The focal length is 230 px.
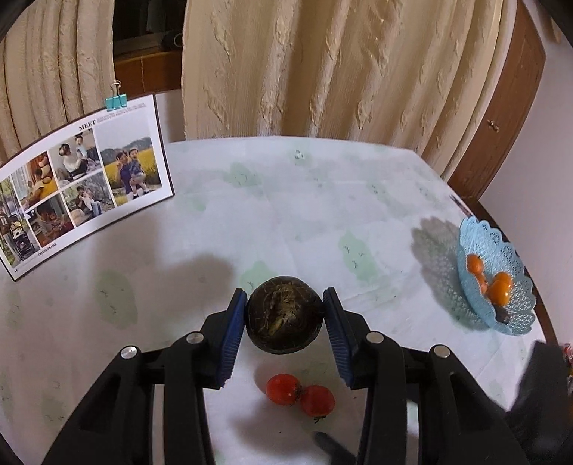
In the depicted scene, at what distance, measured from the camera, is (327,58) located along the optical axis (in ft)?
1.38

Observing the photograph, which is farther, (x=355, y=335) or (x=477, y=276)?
(x=477, y=276)

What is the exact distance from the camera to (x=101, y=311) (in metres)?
0.16

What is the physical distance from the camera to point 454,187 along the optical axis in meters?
1.44

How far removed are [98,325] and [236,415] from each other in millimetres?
155

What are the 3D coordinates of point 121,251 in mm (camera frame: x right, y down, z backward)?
(-189, 22, -214)

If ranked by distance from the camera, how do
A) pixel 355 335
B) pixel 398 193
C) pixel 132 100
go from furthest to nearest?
1. pixel 398 193
2. pixel 132 100
3. pixel 355 335

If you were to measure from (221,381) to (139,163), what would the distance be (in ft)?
0.88

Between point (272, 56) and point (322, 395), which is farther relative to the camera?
point (272, 56)

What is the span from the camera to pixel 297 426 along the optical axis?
5.44 inches

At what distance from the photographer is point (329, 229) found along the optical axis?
290 mm

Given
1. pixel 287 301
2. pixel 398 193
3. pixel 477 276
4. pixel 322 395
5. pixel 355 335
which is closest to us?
pixel 355 335

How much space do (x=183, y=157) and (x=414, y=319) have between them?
0.39 meters

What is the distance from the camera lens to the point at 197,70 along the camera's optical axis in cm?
40.6

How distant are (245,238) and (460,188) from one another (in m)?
1.99

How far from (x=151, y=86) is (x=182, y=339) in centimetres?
64.6

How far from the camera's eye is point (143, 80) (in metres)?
0.41

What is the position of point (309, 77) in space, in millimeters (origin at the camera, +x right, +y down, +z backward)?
(60, -401, -495)

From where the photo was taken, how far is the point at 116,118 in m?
0.18

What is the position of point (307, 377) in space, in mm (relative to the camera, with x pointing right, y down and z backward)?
(19, 125, -170)

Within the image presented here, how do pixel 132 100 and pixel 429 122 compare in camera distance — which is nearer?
pixel 132 100

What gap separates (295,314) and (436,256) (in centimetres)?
29.6

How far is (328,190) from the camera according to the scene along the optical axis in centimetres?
34.5
